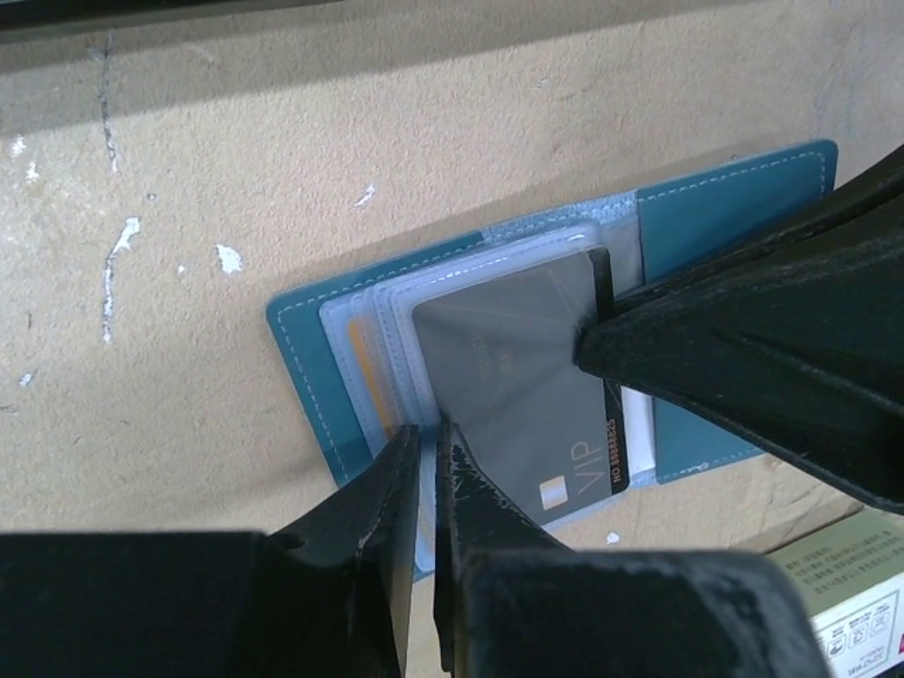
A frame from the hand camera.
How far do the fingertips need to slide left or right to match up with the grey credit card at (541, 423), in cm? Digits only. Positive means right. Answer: 3.2
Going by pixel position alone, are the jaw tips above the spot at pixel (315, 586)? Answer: yes
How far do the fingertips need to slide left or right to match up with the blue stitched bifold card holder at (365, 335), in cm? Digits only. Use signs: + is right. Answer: -1.6
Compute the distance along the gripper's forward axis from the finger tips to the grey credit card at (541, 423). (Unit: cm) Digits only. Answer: 1.0
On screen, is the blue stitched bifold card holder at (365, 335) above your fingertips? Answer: yes
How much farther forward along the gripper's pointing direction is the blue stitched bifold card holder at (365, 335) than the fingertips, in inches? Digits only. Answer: 0.6
